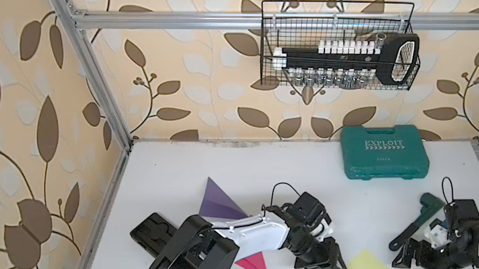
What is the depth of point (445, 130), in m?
1.227
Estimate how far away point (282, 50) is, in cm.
84.5
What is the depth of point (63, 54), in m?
0.957
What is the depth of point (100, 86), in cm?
109.2
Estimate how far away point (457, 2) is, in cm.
92.2
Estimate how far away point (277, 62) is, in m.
0.843
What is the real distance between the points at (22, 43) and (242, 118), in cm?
59.0
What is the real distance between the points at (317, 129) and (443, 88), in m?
0.399
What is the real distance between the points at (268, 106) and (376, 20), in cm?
40.1
